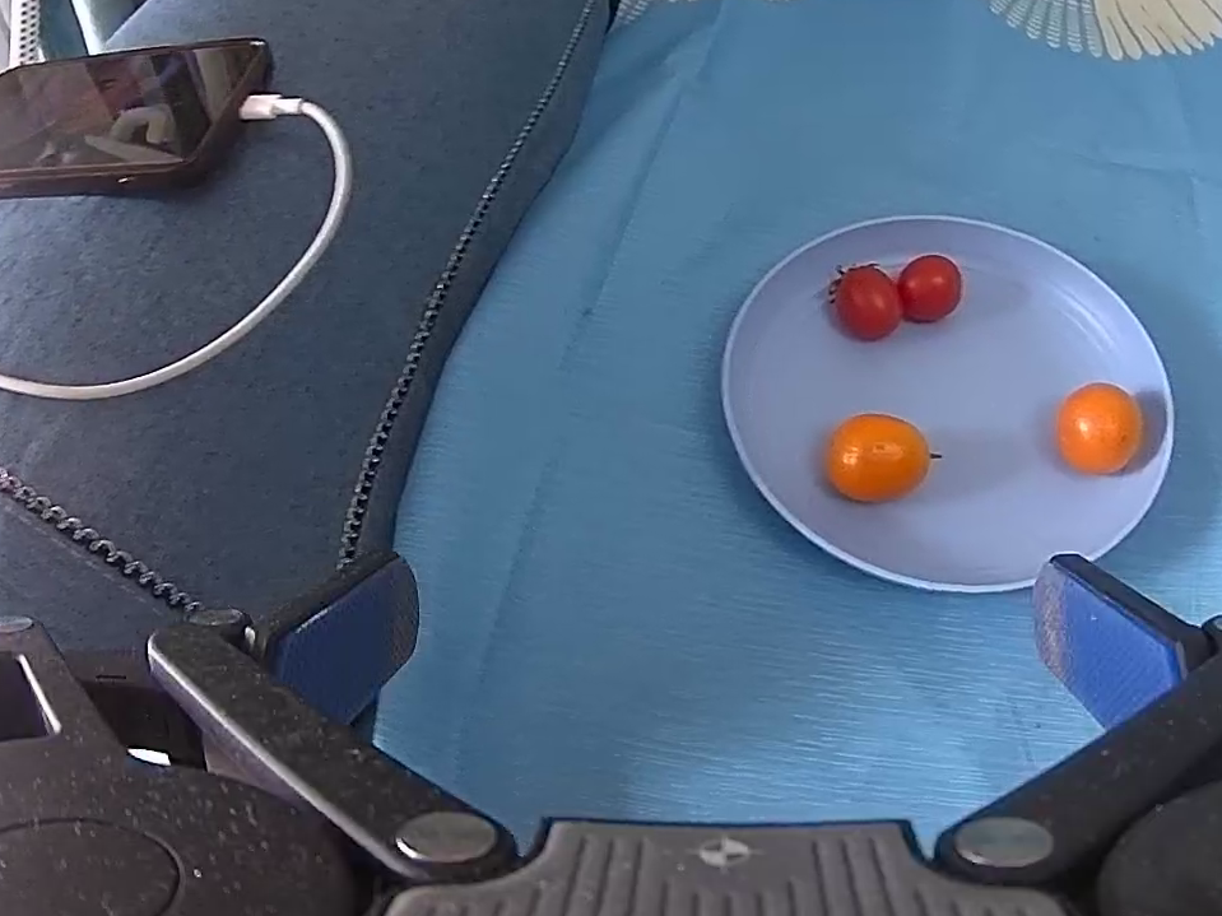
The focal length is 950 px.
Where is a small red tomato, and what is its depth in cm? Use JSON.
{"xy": [868, 301], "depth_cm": 42.4}
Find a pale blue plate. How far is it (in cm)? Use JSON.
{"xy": [1037, 329], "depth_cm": 43.5}
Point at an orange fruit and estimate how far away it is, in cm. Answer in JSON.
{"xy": [1093, 422], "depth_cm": 37.1}
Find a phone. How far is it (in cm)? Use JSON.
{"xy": [117, 122], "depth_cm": 29.5}
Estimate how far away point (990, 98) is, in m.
0.55
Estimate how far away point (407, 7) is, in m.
0.40
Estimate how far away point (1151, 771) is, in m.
0.07
